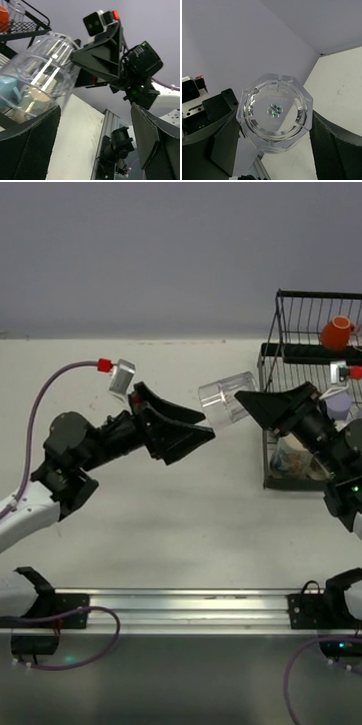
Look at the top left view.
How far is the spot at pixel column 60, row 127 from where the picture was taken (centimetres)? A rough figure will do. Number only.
57

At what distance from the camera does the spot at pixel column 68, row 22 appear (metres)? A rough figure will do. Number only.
0.68

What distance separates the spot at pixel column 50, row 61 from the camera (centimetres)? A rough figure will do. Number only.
16

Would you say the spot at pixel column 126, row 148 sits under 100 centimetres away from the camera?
Yes

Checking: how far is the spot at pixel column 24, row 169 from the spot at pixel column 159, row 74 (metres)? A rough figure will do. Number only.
0.71

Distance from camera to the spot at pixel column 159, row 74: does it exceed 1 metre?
No

